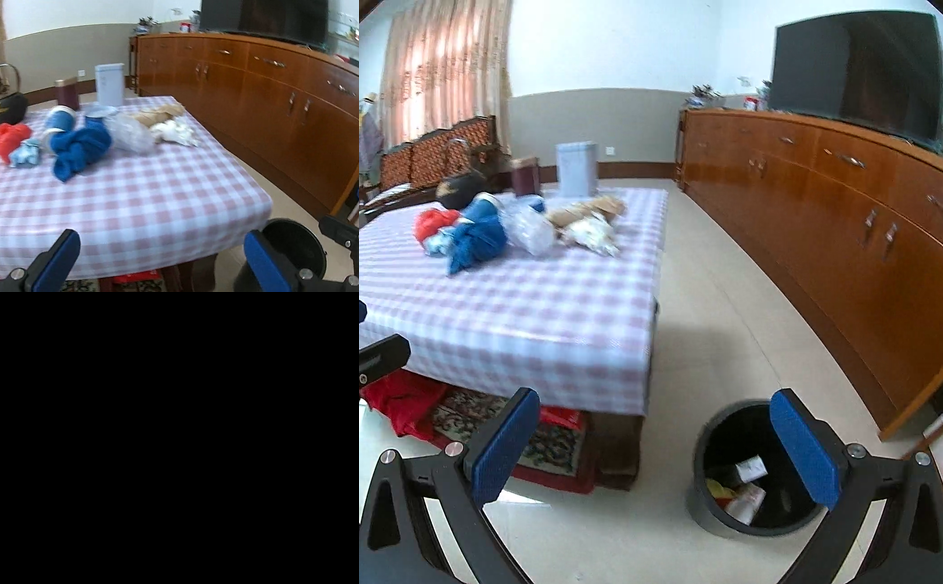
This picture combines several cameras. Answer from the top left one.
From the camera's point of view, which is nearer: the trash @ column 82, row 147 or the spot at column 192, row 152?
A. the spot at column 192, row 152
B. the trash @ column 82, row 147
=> B.
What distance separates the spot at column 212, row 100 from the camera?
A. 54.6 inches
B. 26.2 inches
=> A.
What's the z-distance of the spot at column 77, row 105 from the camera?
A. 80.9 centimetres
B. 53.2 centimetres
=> B.
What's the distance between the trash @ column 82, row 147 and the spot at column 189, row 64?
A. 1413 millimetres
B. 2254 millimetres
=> A.
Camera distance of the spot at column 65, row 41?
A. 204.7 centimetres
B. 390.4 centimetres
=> A.
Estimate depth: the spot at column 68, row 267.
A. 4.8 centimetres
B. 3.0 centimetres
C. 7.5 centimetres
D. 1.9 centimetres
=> C.
